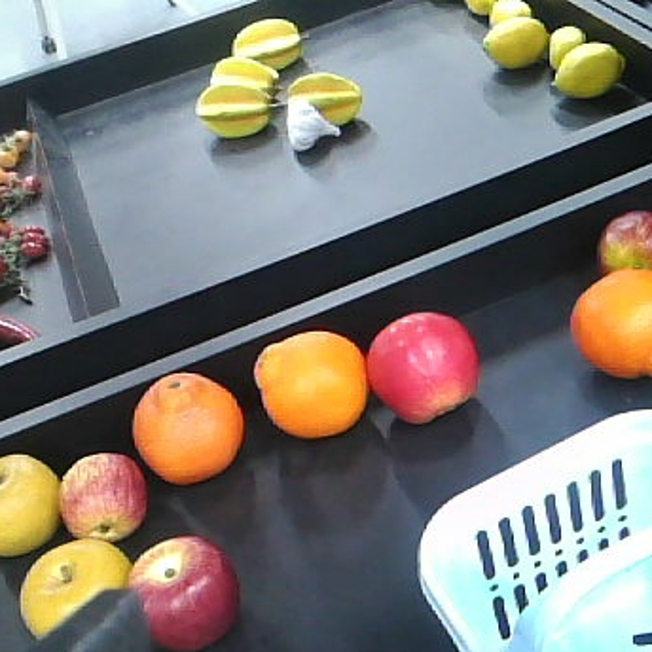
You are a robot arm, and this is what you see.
Tell me the x, y and z of the bright red apple as seen from the camera, in cm, with x right, y up, z backward.
Answer:
(0.5, 4.3, -75.8)
